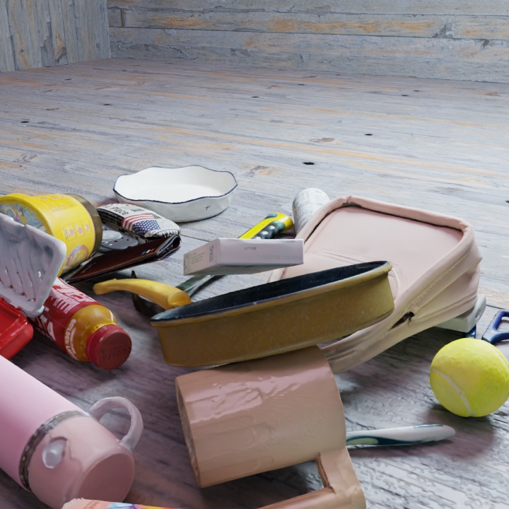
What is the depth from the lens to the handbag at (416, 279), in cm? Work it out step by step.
Edges: (269, 280), (481, 256)
True size across the view ~ 21.7 cm
Apparent size = sqrt((481 - 269)**2 + (280 - 256)**2) = 213 px
Focal length ~ 650 px
Distance = focal length * true size / apparent size = 650 * 21.7 / 213 = 66.2 cm
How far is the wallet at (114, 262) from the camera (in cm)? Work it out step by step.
Edges: (63, 278), (180, 245)
True size across the view ~ 14.7 cm
Apparent size = sqrt((180 - 63)**2 + (278 - 245)**2) = 122 px
Distance = focal length * true size / apparent size = 650 * 14.7 / 122 = 78.3 cm
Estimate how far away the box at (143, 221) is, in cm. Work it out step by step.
Edges: (100, 206), (177, 235)
True size across the view ~ 12.0 cm
Apparent size = sqrt((177 - 100)**2 + (235 - 206)**2) = 82 px
Distance = focal length * true size / apparent size = 650 * 12.0 / 82 = 95.1 cm
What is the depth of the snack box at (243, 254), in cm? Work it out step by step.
Edges: (182, 257), (303, 255)
True size across the view ~ 12.4 cm
Apparent size = sqrt((303 - 182)**2 + (257 - 255)**2) = 121 px
Distance = focal length * true size / apparent size = 650 * 12.4 / 121 = 66.6 cm
